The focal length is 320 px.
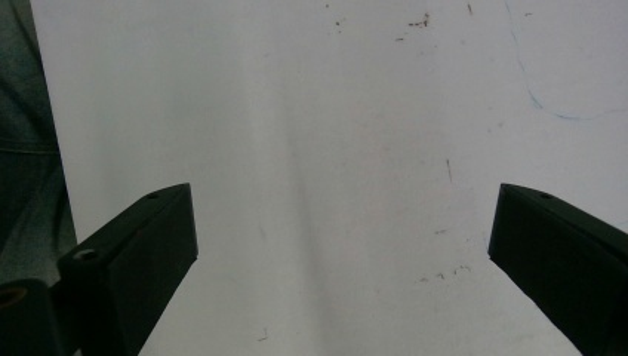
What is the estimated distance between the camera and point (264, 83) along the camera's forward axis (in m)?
0.20

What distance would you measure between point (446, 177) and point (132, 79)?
20.6 cm

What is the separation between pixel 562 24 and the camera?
0.688 ft

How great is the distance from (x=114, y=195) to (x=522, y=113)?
0.858 ft

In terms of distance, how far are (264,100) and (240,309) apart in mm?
129

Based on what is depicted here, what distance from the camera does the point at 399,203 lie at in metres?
0.20

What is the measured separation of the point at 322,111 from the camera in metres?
0.20

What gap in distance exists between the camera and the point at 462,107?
0.674 ft

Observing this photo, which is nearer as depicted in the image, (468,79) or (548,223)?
(548,223)

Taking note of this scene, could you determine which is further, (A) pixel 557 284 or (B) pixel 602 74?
(B) pixel 602 74

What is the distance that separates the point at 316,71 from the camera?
20.3 cm

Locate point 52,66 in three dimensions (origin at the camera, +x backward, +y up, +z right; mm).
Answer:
(-195, 68, -159)

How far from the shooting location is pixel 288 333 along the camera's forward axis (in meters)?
0.20

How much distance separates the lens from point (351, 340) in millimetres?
198

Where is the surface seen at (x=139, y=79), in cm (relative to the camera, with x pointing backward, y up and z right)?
(-19.9, 6.1, -10.8)

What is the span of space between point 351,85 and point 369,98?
14mm

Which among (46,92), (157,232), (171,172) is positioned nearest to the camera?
(157,232)

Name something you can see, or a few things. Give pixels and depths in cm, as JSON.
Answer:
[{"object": "white sheet", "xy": [333, 149], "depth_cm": 20.2}]
